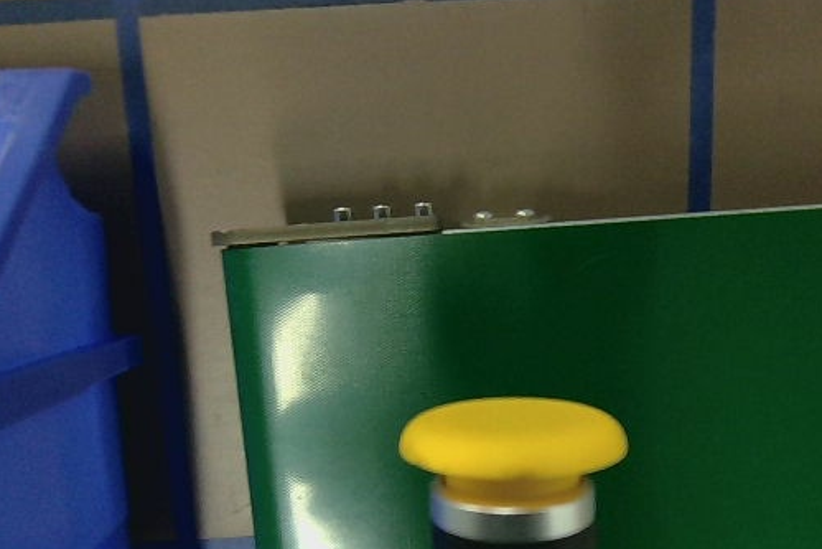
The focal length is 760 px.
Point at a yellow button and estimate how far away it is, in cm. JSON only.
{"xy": [501, 452], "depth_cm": 14.6}
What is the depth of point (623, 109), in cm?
30.7
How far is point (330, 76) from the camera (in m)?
0.303
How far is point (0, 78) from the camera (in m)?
0.268
